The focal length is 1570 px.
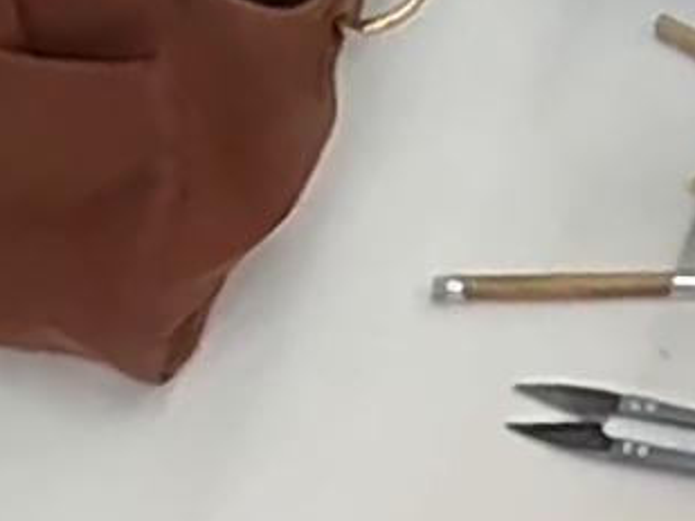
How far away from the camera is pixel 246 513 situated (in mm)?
542

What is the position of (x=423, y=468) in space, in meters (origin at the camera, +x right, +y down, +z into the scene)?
(0.026, 0.069, 0.526)

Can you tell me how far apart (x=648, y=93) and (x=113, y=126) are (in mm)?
207

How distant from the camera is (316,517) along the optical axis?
535mm

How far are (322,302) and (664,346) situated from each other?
4.61 inches

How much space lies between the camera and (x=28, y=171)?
475 mm

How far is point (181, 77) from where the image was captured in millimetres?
441

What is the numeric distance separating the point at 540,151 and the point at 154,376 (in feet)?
0.510

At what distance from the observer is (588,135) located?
21.89 inches

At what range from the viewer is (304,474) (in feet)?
1.769

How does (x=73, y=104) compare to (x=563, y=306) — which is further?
(x=563, y=306)

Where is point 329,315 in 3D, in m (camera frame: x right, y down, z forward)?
(-0.006, 0.019, 0.542)

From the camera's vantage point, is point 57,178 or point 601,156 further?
point 601,156

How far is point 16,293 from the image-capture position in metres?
0.514

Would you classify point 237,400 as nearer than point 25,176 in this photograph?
No

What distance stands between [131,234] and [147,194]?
17 millimetres

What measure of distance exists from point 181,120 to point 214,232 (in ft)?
0.145

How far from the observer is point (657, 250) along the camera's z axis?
53.1 cm

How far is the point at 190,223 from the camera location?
47.9 cm

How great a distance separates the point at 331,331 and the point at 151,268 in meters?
0.078

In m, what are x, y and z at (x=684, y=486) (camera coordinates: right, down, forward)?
(0.107, 0.071, 0.494)
